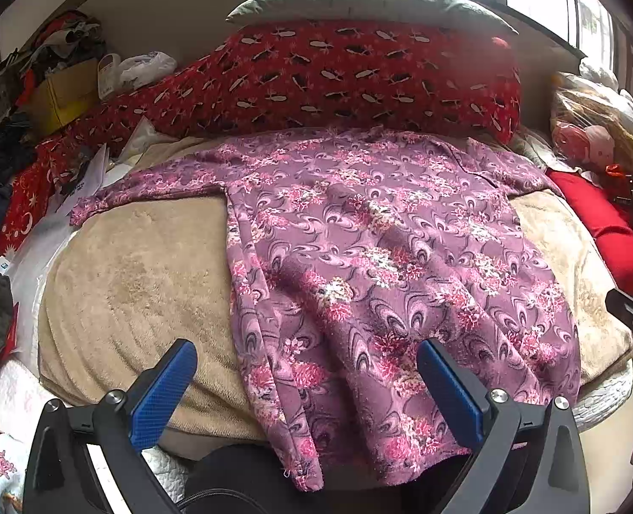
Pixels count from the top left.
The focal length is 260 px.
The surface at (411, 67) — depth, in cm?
46.7 cm.
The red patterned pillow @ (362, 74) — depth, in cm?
49.3 cm.
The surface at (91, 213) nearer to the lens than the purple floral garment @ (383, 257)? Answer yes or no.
No.
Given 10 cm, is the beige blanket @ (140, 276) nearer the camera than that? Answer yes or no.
No.
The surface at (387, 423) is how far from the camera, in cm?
14.8 cm.
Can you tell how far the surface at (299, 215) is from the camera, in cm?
29.4 cm.
